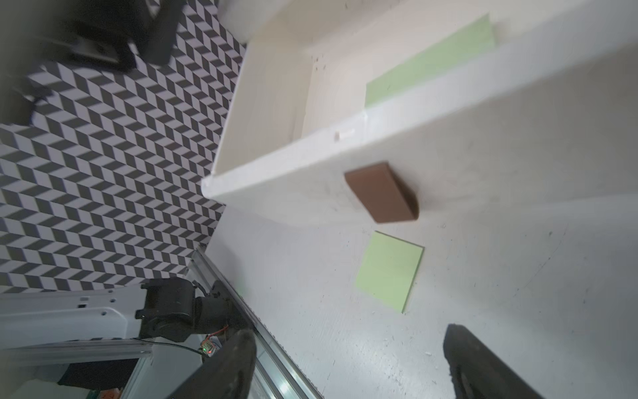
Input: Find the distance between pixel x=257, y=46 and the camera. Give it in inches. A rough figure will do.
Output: 7 inches
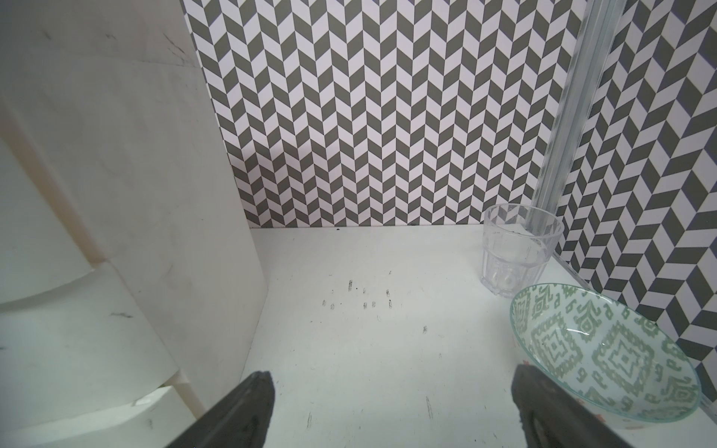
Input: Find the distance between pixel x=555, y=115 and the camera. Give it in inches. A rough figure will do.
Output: 16 inches
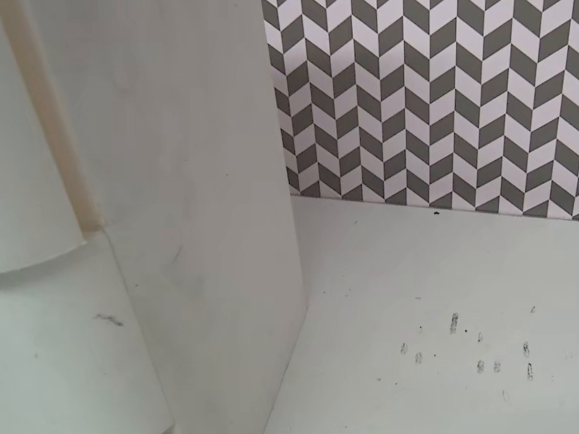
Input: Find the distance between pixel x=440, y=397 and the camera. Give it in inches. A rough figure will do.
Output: 11 inches
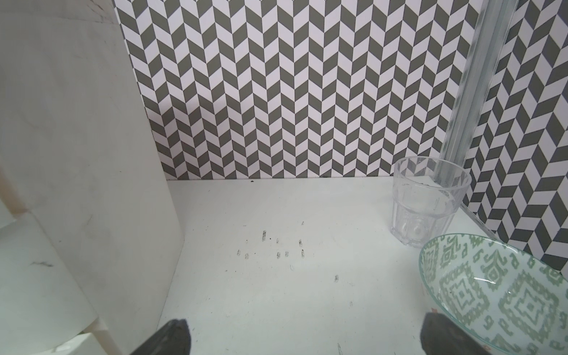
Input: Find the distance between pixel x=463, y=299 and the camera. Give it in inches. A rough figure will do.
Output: 9 inches
